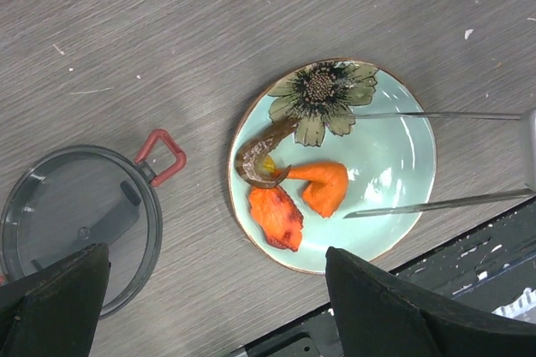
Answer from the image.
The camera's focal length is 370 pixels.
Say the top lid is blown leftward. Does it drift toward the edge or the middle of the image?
the edge
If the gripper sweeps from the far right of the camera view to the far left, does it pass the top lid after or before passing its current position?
after
